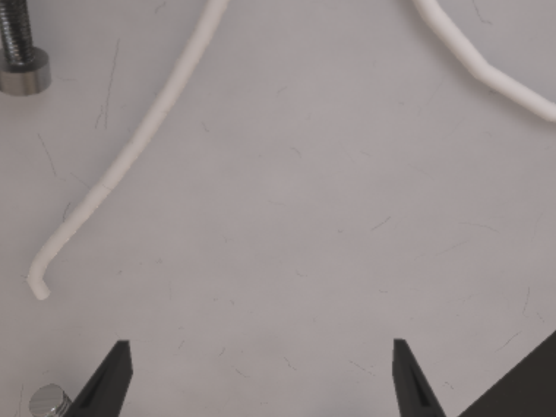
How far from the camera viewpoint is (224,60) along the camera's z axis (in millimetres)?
188

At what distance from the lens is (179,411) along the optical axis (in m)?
0.318

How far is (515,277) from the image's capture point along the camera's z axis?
25.0 centimetres

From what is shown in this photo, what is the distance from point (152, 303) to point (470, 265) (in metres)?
0.126

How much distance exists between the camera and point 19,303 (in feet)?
0.863

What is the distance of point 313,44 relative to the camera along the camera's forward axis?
0.603 ft

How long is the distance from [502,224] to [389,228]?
0.133ft

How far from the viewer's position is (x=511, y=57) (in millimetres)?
186

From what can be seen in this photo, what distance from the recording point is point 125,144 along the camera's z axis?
0.684 ft

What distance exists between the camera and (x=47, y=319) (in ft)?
0.886

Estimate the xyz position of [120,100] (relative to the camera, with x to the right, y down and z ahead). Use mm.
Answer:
(-48, -33, 197)

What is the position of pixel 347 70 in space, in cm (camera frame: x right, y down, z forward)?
(2.1, -4.1, 18.9)
